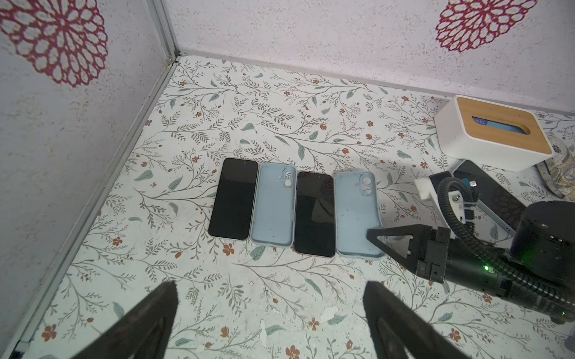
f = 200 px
From the camera's viewpoint, the farther of the phone seen at 316,214 and pixel 289,34 is pixel 289,34.
Pixel 477,40 is more remote from the camera than pixel 125,239 by 14.5 centimetres.
Looking through the camera, pixel 317,290 is about 31.2 centimetres away.
The distance between the camera and pixel 103,59 comes out to 39.8 centimetres.
Taking depth into account, pixel 317,290 and the phone seen at 316,214 are 11.4 centimetres apart.
From the lens, pixel 267,105 is about 47.9 centimetres away.
Seen from the camera, pixel 381,323 lies at a depth of 8.7 centimetres.
